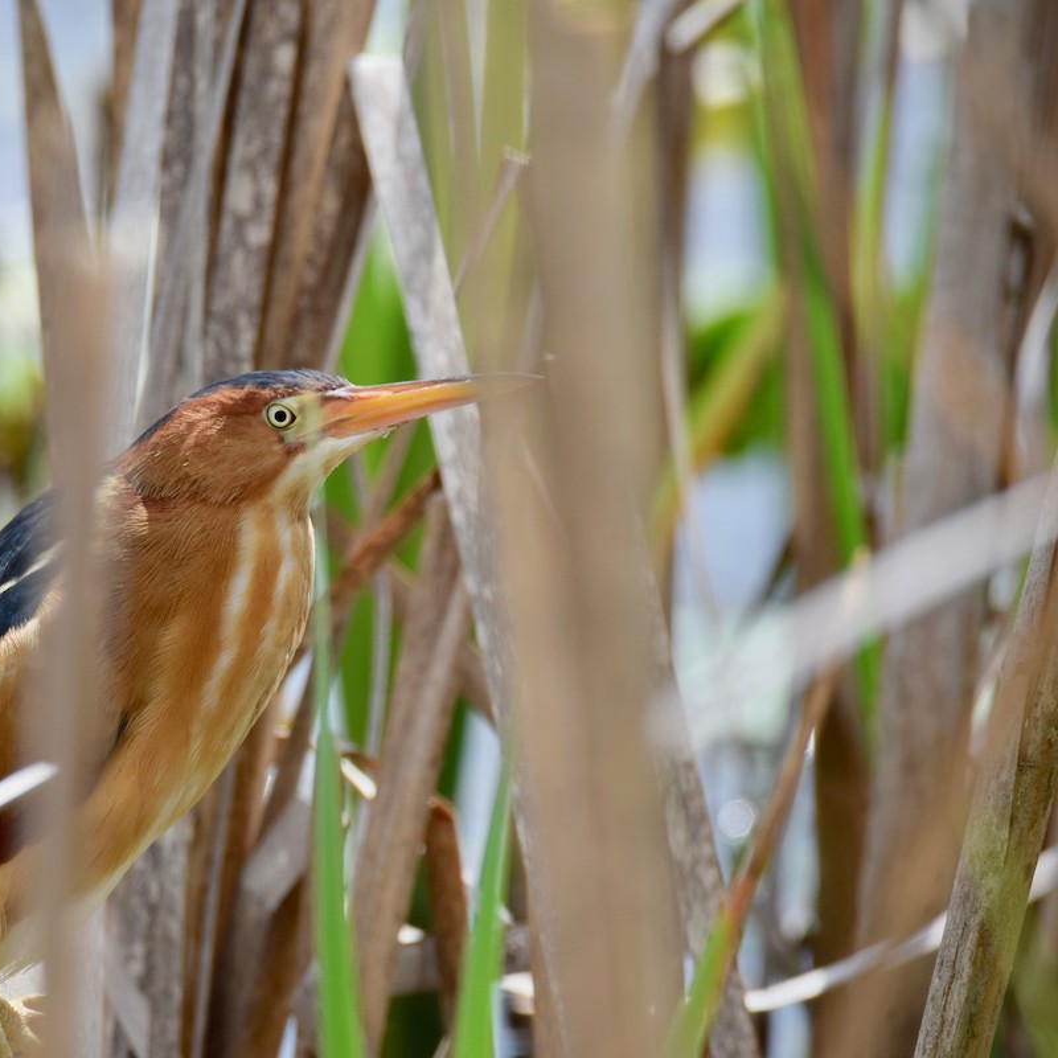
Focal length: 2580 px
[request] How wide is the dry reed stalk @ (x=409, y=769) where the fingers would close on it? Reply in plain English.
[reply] Approximately 0.5 in.
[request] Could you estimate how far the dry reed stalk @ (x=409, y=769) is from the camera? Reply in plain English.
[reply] It's about 22.4 in away.
